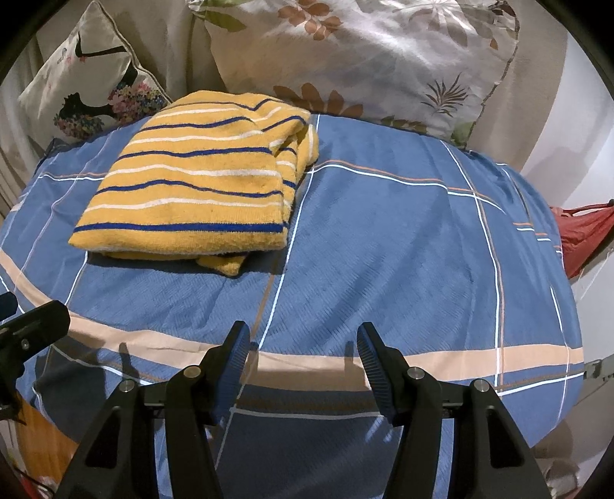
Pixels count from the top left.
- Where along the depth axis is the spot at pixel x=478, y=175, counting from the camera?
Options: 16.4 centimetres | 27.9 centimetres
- 27.9 centimetres
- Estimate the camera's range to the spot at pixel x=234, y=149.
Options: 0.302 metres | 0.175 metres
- 0.175 metres
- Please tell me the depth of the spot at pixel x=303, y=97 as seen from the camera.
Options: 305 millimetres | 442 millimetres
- 305 millimetres
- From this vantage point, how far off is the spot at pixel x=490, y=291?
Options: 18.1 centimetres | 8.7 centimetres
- 18.1 centimetres
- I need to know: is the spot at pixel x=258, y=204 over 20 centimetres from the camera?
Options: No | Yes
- No
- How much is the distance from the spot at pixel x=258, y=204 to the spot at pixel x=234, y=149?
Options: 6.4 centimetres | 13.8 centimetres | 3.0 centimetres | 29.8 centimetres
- 6.4 centimetres
